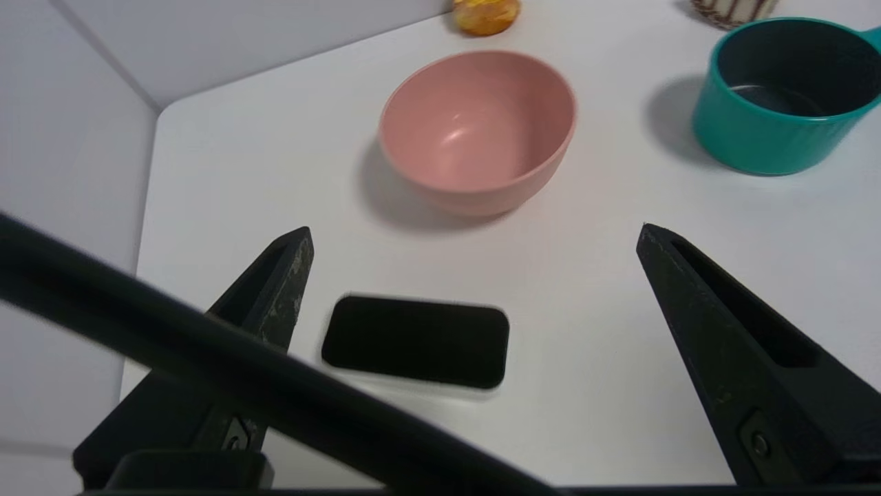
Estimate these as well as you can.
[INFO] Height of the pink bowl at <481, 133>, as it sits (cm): 7.3
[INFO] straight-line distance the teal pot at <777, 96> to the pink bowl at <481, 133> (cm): 25.7
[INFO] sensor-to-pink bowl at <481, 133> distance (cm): 39.5
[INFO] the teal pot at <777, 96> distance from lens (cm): 37.9
